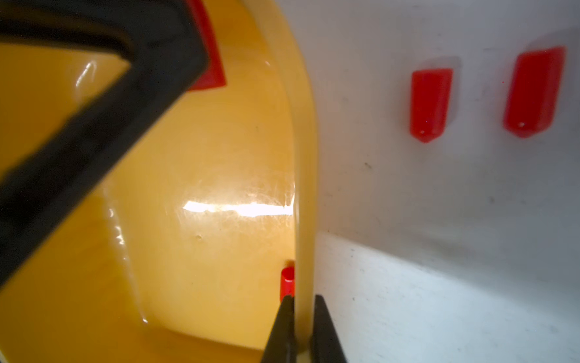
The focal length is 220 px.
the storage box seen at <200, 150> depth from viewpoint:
0.125 m
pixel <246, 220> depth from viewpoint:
0.132 m
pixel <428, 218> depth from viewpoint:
0.097 m
